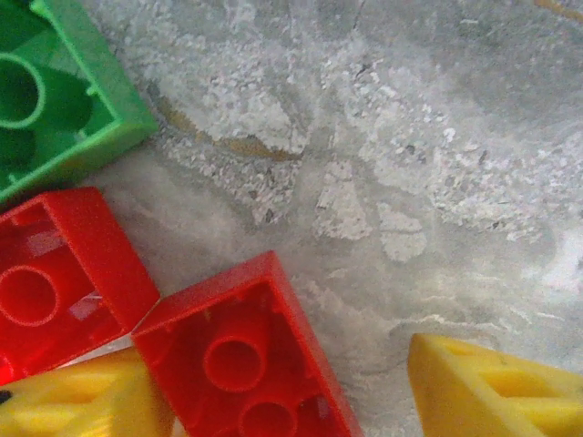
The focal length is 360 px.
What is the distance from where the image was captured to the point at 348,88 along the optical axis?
8.5cm

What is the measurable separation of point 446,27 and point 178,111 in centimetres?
6.7

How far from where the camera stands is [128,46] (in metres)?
0.083

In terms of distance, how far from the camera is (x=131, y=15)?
0.082 m

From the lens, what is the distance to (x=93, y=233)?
7.4cm

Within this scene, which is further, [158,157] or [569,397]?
[158,157]

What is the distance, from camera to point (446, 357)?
7.5cm

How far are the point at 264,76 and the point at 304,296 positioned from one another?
0.056 meters

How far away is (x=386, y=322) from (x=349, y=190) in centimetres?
3.8

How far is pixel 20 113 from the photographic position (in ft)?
0.229

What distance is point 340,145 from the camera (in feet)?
0.288

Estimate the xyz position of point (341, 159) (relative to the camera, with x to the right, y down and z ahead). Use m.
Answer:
(0.012, -0.015, 0.088)

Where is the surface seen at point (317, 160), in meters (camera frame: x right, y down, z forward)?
(0.006, -0.014, 0.088)

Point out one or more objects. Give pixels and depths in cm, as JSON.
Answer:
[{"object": "upturned red brick", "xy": [246, 364], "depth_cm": 7.1}]

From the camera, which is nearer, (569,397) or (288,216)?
(569,397)

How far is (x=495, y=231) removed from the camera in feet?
0.303
